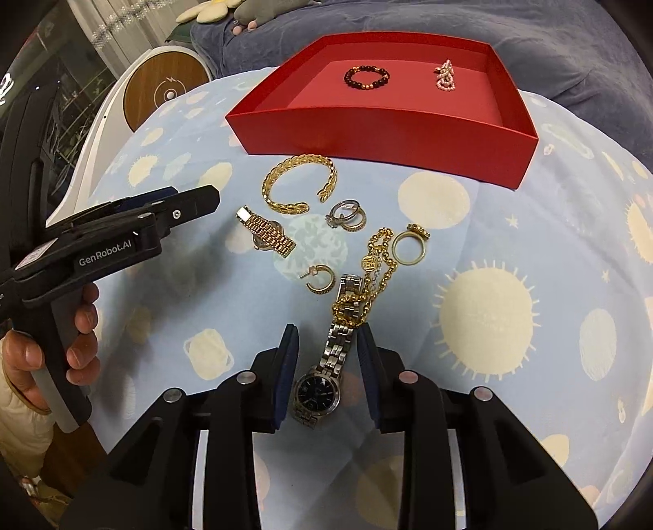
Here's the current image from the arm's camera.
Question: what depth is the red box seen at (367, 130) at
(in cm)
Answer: The red box seen at (367, 130) lies at roughly 15.3 centimetres from the camera.

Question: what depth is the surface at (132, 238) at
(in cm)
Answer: The surface at (132, 238) lies at roughly 8.4 centimetres from the camera.

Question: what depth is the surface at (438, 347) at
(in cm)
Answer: The surface at (438, 347) lies at roughly 11.7 centimetres from the camera.

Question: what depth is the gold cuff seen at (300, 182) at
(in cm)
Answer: The gold cuff seen at (300, 182) lies at roughly 18.8 centimetres from the camera.

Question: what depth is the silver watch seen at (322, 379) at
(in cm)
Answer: The silver watch seen at (322, 379) lies at roughly 11.7 centimetres from the camera.

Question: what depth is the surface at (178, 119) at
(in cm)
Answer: The surface at (178, 119) lies at roughly 33.4 centimetres from the camera.

